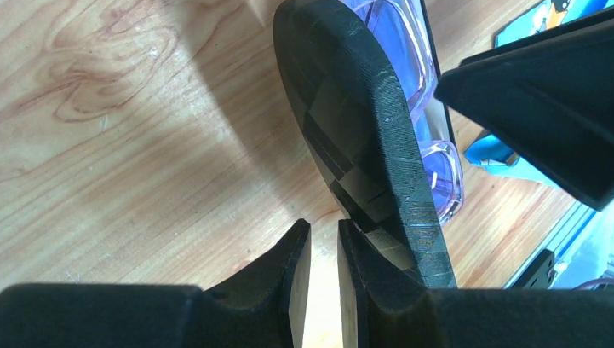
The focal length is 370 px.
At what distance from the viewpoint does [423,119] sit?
0.171m

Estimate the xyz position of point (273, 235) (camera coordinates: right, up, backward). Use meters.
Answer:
(-0.016, -0.030, -0.181)

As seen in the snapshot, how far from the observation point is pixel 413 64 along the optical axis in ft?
0.509

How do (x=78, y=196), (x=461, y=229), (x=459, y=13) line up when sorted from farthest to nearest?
(x=461, y=229), (x=459, y=13), (x=78, y=196)

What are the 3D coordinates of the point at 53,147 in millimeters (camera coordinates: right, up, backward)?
(-80, 8, -118)

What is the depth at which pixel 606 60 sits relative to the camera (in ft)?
0.384

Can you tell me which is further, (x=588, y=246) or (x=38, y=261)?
(x=588, y=246)

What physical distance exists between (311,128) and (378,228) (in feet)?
0.142

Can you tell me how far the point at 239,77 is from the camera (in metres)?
0.143

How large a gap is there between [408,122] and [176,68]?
0.082m

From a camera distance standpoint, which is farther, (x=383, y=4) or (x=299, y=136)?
(x=299, y=136)

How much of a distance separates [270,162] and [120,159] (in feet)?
0.196

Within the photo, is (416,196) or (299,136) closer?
(416,196)

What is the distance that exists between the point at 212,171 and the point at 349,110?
68mm

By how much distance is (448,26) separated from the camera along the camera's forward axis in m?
0.197

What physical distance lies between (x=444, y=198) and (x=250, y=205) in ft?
0.340

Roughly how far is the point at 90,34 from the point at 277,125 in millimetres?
74

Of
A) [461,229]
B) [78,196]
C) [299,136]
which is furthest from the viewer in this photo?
[461,229]

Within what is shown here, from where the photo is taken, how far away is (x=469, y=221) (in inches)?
11.26

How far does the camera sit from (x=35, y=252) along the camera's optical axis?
126 millimetres

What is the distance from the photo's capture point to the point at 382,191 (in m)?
0.114

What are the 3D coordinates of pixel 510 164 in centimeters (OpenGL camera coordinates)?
(13.9, 0.7, -24.3)

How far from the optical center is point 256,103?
0.496 ft
